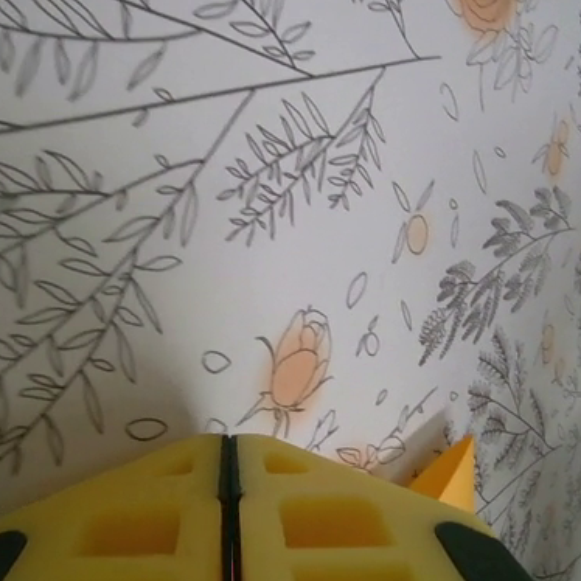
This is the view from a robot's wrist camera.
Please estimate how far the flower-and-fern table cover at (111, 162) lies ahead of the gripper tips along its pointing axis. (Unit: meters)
0.009
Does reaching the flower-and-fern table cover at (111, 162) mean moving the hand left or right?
left
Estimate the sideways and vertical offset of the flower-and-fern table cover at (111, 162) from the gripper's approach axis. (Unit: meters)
0.016 left and 0.046 up
